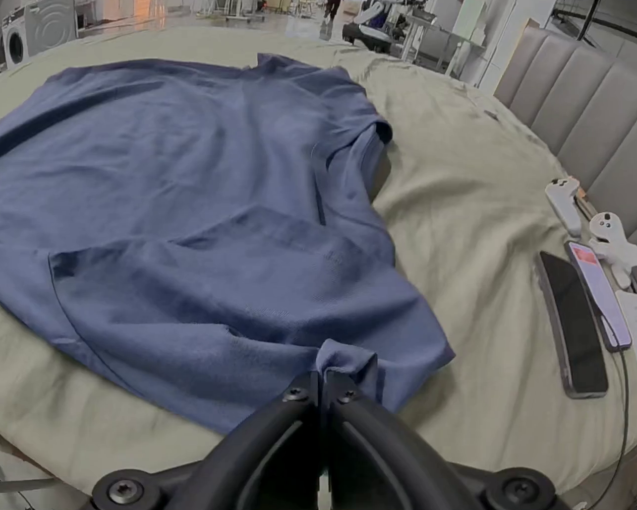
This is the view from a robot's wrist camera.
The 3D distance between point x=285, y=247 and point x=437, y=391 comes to 13.3 cm.
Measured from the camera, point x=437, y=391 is 14.8 cm away.
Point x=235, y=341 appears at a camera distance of 12.9 cm.
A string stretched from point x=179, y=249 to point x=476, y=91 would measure 105.5 cm.
